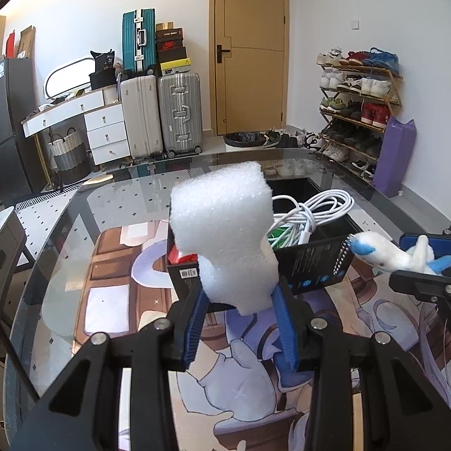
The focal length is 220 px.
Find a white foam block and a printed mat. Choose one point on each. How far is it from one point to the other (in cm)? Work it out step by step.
White foam block: at (225, 235), depth ≈ 7.7 cm
Printed mat: at (250, 362), depth ≈ 16.0 cm
Difference across the image ≈ 11.4 cm
Depth difference = 16.0 - 7.7 = 8.3 cm
Total distance = √(difference across the image² + depth difference²) = √(11.4² + 8.3²) = 14.1 cm
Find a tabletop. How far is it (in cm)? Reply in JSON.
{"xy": [65, 238], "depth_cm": 28.4}
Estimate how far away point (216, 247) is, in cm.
8.0
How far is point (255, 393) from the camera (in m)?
0.137
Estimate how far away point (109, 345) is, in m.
0.063
